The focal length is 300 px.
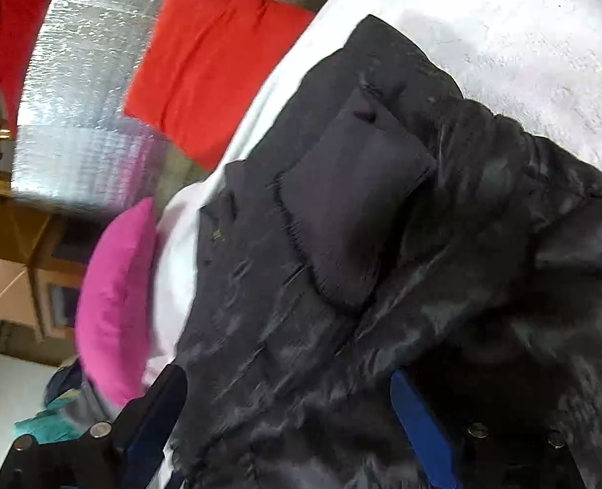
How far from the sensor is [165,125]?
0.601 metres

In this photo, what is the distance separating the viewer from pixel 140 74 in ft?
1.819

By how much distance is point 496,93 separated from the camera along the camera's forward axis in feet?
0.400

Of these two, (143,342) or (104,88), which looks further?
(104,88)

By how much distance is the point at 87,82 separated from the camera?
53.8 cm

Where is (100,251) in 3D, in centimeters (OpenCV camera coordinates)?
(-37.7, 0.2, 47.9)

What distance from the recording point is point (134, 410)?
0.239 ft

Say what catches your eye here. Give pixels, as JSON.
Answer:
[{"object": "jacket", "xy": [502, 243]}]

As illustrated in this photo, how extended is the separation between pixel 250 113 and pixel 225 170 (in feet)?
0.351

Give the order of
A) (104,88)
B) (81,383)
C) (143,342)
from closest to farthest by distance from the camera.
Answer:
(143,342), (104,88), (81,383)

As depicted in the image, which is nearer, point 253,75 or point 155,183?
point 253,75

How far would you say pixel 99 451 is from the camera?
5.2 cm

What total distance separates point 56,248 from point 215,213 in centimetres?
70.8

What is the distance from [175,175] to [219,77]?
45.0 cm

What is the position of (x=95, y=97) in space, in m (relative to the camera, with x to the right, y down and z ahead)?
(-0.515, -0.405, 0.577)

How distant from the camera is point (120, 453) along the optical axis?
0.184 feet

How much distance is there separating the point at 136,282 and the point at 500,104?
512 millimetres

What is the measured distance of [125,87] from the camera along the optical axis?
1.952 ft
